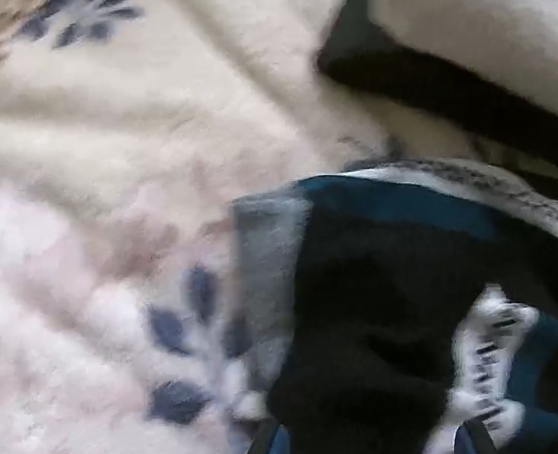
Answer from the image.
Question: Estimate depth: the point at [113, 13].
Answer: About 23 cm from the camera.

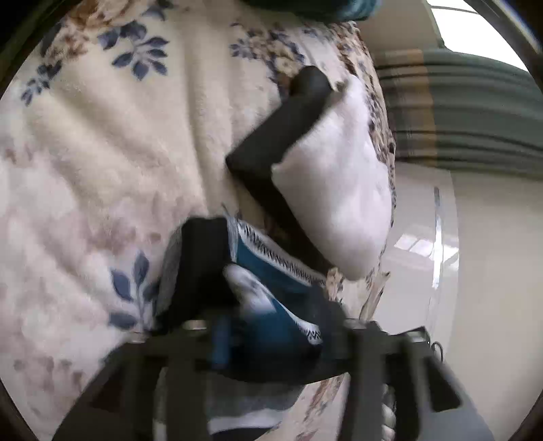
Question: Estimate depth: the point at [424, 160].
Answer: About 119 cm from the camera.

